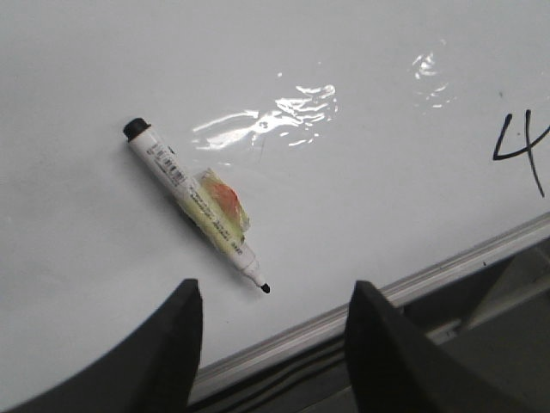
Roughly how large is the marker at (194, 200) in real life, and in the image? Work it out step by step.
Physical size ~ 13.1 cm
Edges: (129, 123), (269, 288)
Size in pixels = sqrt((269 - 129)**2 + (288 - 123)**2) = 216 px
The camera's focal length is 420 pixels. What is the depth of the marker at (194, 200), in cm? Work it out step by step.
Depth = focal length * physical size / size in pixels = 420 * 13.1 / 216 = 25.5 cm
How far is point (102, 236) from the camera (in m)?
0.26
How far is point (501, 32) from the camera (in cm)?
29.6
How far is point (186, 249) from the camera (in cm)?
27.1
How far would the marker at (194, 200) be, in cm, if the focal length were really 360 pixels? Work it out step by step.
Depth = focal length * physical size / size in pixels = 360 * 13.1 / 216 = 21.8 cm
